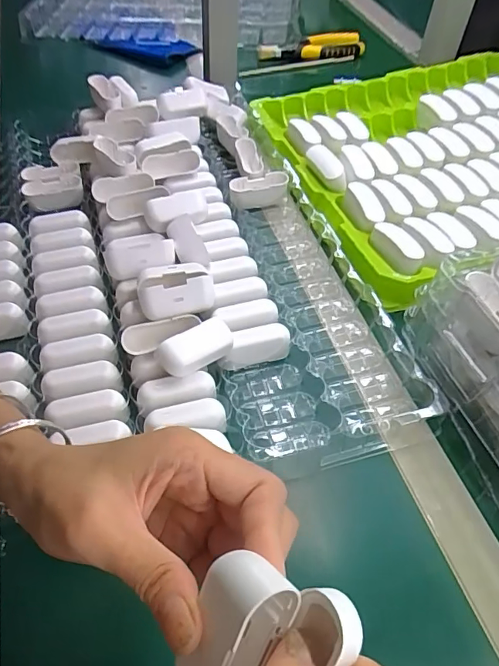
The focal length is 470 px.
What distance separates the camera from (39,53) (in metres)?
0.90

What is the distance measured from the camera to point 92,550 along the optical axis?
15.1 centimetres

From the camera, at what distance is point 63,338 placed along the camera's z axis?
1.300 feet

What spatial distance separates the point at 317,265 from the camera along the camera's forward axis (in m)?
0.51

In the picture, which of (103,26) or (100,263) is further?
(103,26)

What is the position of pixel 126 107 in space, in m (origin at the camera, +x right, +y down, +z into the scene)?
(-0.160, -0.269, 0.645)

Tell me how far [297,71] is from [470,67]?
0.25 m

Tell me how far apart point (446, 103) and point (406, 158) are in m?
0.14

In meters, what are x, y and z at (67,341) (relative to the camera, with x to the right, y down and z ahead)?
(-0.157, 0.012, 0.392)

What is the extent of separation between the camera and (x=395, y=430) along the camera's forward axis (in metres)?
0.37

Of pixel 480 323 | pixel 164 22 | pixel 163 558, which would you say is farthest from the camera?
pixel 164 22

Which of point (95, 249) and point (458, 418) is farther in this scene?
point (95, 249)

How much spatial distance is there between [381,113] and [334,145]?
4.70 inches

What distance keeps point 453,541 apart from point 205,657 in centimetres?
24.2

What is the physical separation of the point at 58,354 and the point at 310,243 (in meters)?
0.29

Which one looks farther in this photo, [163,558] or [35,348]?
[35,348]

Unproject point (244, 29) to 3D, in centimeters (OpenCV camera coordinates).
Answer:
(-1.8, -47.5, 88.9)

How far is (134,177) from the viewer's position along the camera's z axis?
0.52 metres

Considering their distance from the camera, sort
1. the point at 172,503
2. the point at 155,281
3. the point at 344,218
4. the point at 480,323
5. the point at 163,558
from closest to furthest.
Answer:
1. the point at 163,558
2. the point at 172,503
3. the point at 480,323
4. the point at 155,281
5. the point at 344,218

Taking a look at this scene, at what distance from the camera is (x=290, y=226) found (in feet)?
1.81

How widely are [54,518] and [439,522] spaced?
0.27 metres

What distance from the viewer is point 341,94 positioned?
2.417 ft

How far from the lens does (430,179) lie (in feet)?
1.88
